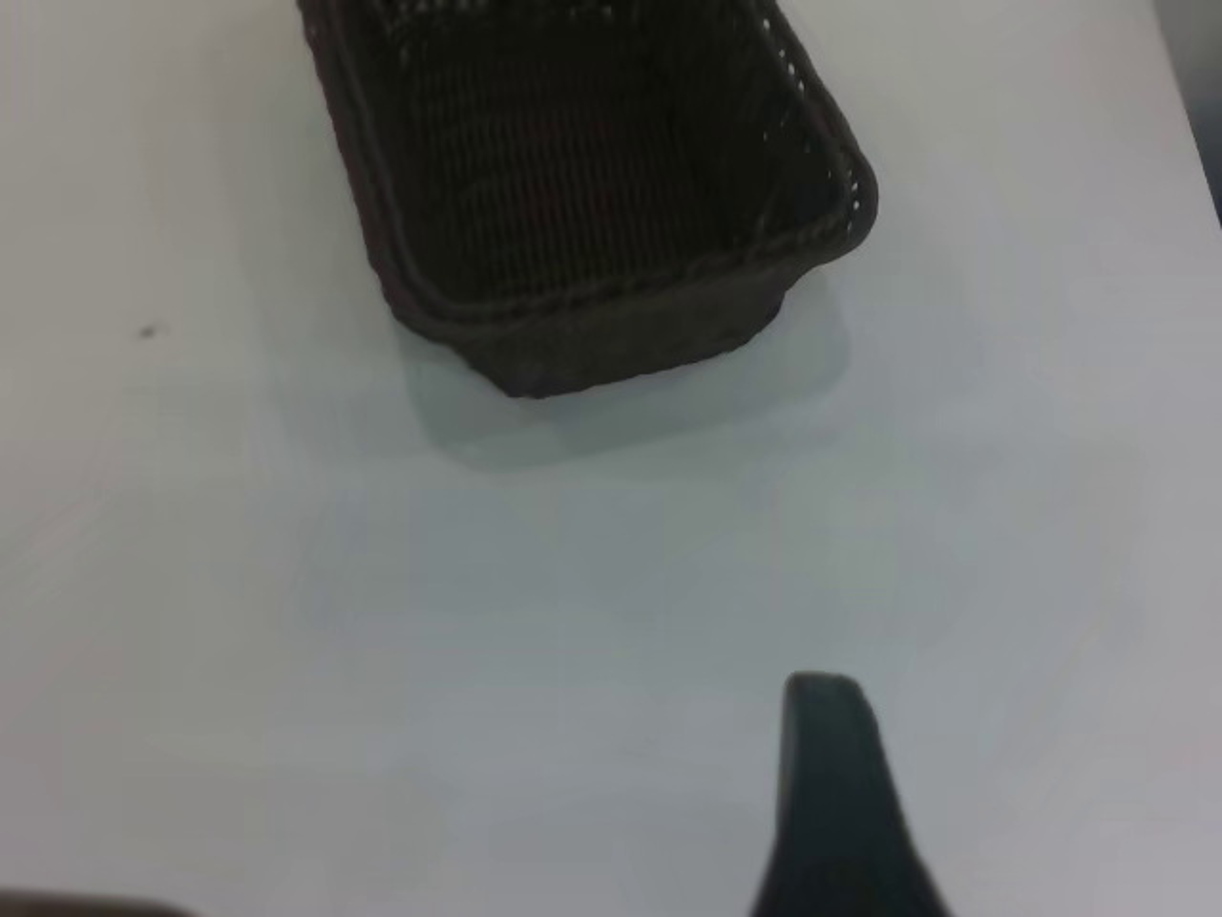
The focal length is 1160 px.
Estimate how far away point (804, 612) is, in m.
0.47
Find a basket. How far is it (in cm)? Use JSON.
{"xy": [600, 186], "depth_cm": 57.5}
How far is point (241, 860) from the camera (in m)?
0.42
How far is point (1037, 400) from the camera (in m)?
0.53
